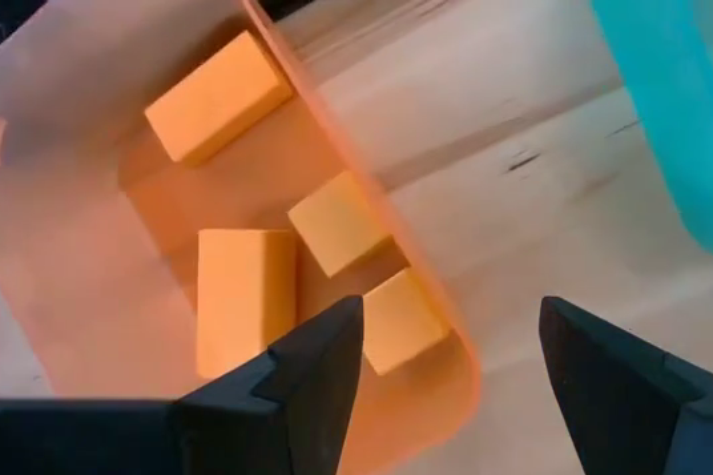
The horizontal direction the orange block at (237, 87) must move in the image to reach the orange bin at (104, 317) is left.
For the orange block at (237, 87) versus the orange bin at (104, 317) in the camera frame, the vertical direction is up.
